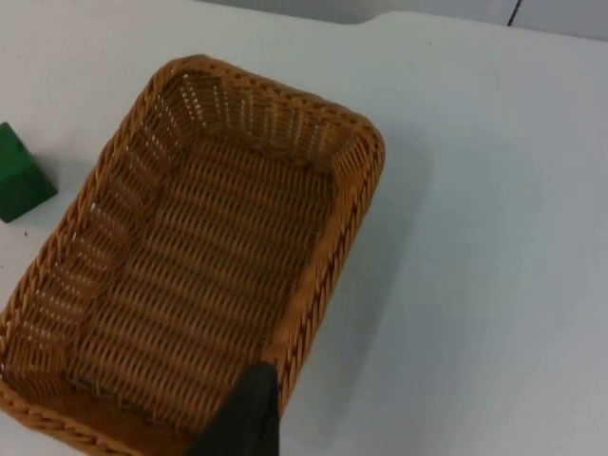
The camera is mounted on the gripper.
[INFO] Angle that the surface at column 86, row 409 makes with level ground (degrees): 72°
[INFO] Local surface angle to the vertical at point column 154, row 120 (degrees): 15°
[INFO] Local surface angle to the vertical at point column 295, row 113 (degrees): 17°
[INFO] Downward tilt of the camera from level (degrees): 66°
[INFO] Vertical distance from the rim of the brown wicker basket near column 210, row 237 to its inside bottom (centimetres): 6 cm
